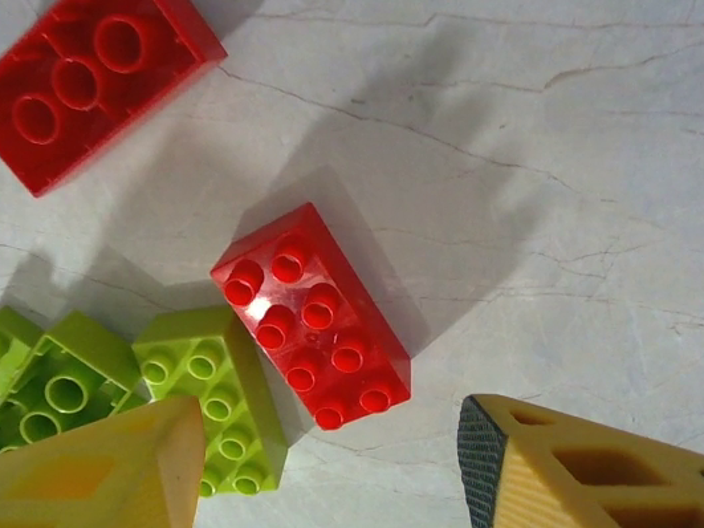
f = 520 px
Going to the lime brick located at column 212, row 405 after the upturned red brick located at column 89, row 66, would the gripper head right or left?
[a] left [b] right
[b] right
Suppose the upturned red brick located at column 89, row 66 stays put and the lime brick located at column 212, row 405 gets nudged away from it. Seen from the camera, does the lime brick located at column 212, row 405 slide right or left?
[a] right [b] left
[a] right
